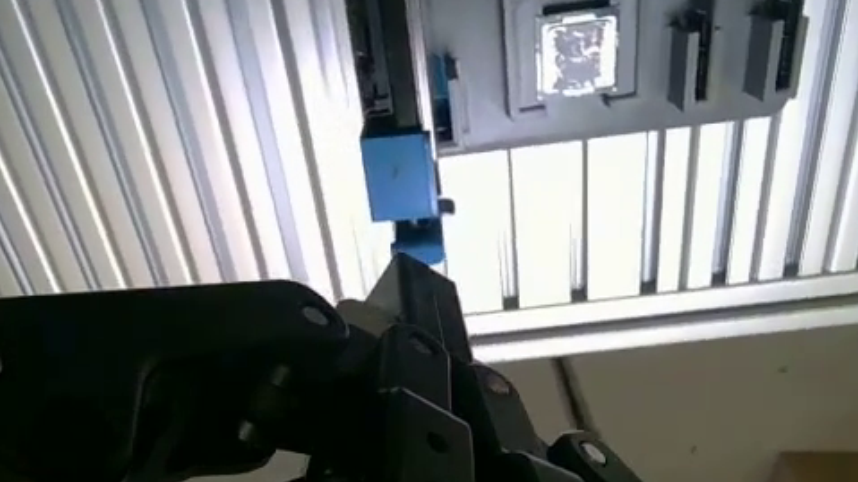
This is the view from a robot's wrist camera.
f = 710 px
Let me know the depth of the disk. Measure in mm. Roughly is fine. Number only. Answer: 207
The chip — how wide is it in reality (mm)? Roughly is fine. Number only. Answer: 34
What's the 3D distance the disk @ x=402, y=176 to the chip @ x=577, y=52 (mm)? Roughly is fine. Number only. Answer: 159
